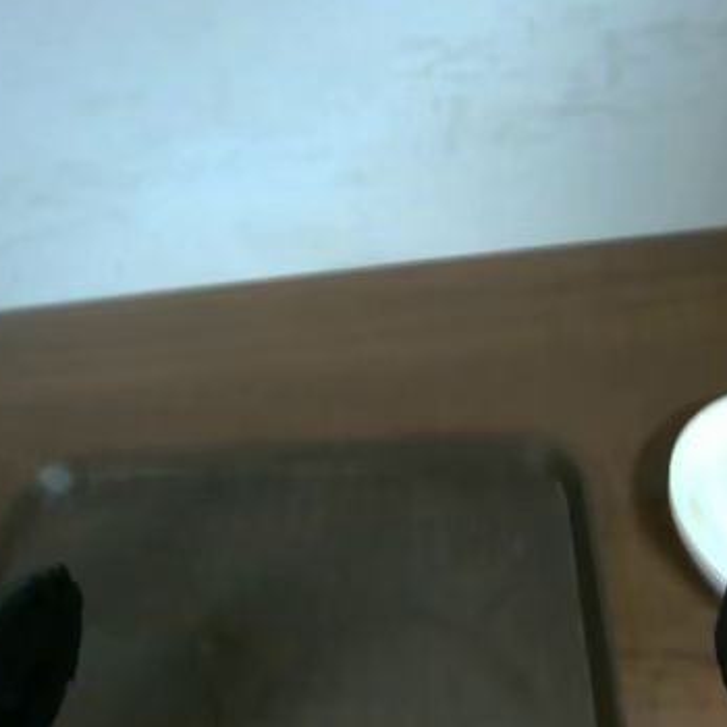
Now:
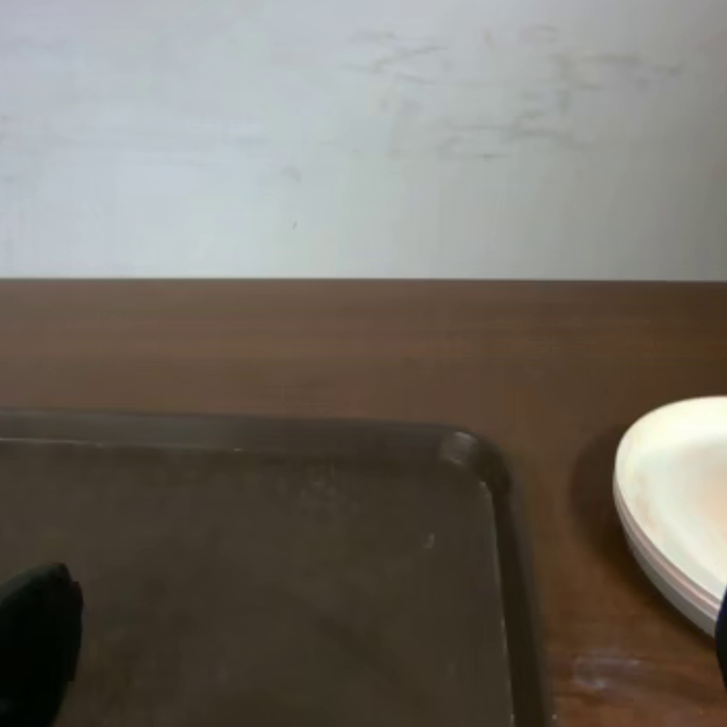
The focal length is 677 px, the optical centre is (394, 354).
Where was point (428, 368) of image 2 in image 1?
[503, 361]
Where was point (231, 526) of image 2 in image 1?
[360, 542]
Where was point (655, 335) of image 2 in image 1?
[713, 299]
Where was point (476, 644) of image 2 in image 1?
[562, 637]
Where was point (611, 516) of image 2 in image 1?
[667, 514]
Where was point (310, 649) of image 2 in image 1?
[437, 647]
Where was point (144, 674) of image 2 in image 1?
[320, 674]
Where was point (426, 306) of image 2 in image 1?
[495, 287]
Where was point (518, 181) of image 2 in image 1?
[572, 155]
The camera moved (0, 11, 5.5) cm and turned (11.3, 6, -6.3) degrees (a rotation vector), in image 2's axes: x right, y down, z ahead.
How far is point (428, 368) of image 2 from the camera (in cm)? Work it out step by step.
Same point in image 1: (503, 361)
Lens distortion: small
Corrected for the turn = (503, 361) rotated by (-11.3, -6, 6.3) degrees = (424, 504)
Disparity in y = 504 - 368 = 136 px
Pixels from centre = 504 - 354 = 150 px
Depth = (focal length · move down - pixels from centre · move ahead) / disparity = (677 · 11 - 150 · 5.5) / 136 = (7447 - 825) / 136 = 6622 / 136 = 48.7 cm
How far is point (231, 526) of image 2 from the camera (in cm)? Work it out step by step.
Same point in image 1: (360, 542)
Lens distortion: small
Corrected for the turn = (360, 542) rotated by (-11.3, -6, 6.3) degrees = (252, 690)
Disparity in y = 690 - 526 = 164 px
Pixels from centre = 690 - 354 = 336 px
Depth = (focal length · move down - pixels from centre · move ahead) / disparity = (677 · 11 - 336 · 5.5) / 164 = (7447 - 1848) / 164 = 5599 / 164 = 34.1 cm
